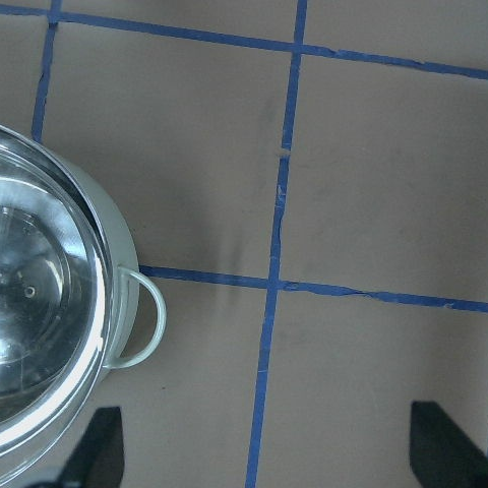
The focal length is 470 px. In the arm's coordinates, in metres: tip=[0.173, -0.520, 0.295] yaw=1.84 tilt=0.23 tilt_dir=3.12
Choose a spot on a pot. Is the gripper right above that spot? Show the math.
Pot: pixel (20, 280)
Where the gripper would land: (221, 339)
Error right in the picture ≈ -0.177 m
Error up in the picture ≈ 0.059 m
Picture right, in the arm's axes = (cos(yaw), sin(yaw)) = (cos(1.84), sin(1.84)) = (-0.266, 0.964)
Picture up, in the arm's axes = (-sin(yaw), cos(yaw)) = (-0.964, -0.266)
Move = error right × picture right + error up × picture up = -0.177 × (-0.266, 0.964) + 0.059 × (-0.964, -0.266) = (-0.010, -0.186) m
New position = tip + move = (0.173, -0.520) + (-0.010, -0.186) = (0.163, -0.706) m
Distance to move = √((-0.010)² + (-0.186)²) = 0.186 m
Lined up (within 0.02 m)? 0.186 ≥ 0.02, so no
